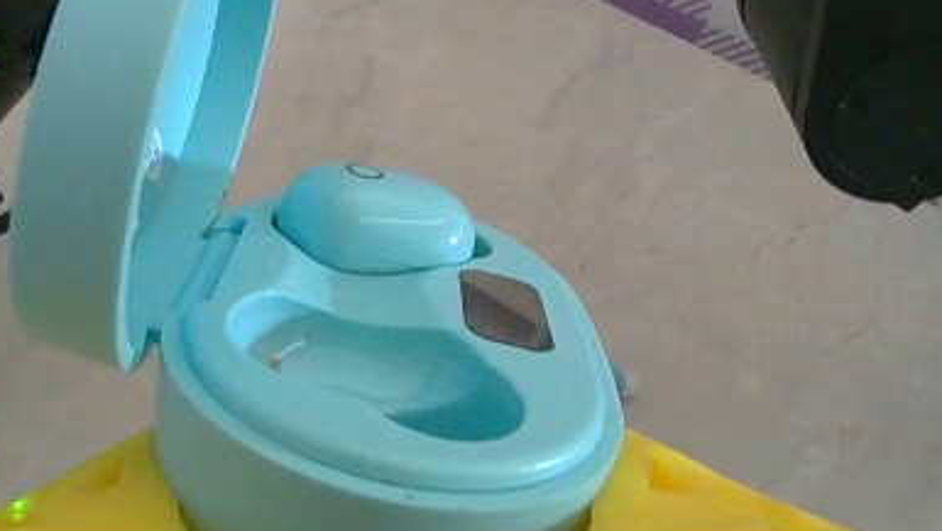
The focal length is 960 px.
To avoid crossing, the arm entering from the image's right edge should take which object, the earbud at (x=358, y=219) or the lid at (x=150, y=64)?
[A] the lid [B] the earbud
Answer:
[B] the earbud
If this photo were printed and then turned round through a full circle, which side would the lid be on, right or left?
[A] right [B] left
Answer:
[B] left
